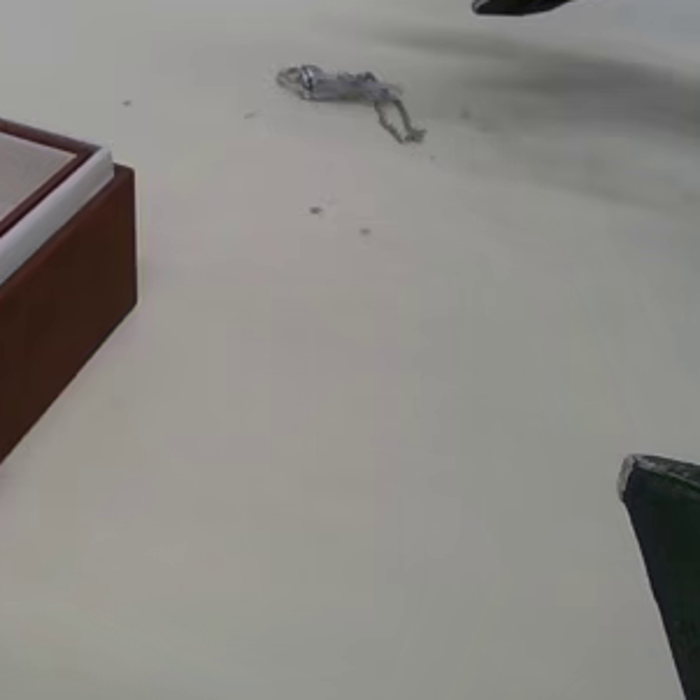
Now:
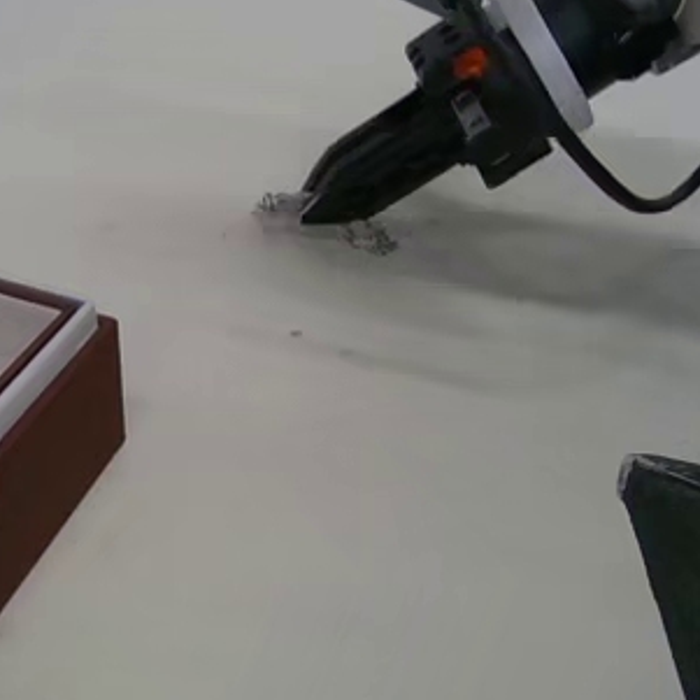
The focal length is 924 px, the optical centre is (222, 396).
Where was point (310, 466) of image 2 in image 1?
[325, 335]
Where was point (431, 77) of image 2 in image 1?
moved
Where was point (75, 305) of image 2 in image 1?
[90, 150]
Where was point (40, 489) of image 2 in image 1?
[50, 334]
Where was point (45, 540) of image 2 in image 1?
[53, 390]
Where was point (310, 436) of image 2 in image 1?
[326, 307]
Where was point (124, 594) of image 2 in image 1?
[131, 446]
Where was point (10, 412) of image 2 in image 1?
[22, 246]
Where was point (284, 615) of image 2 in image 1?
[293, 473]
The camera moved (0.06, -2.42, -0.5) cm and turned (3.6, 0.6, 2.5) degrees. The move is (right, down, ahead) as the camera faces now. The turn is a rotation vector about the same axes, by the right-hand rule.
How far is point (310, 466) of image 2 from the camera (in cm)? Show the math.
Match in image 1: (325, 335)
Lens distortion: small
With the camera's turn undone = (325, 335) rotated by (-3.6, -0.6, -2.5) degrees = (314, 389)
Parallax in y = 389 - 466 = -77 px
Pixels from centre = 389 - 396 = -7 px
Depth = (focal length * move down - pixels from centre * move ahead) / parallax = (924 * (-2.42) - (-7) * (-0.5)) / (-77) = (-2236.08 - 3.5) / (-77) = -2239.58 / (-77) = 29.1 cm
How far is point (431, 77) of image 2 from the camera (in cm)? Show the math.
Match in image 1: it moved, so can't triangulate
Estimated depth ≈ 33.1 cm
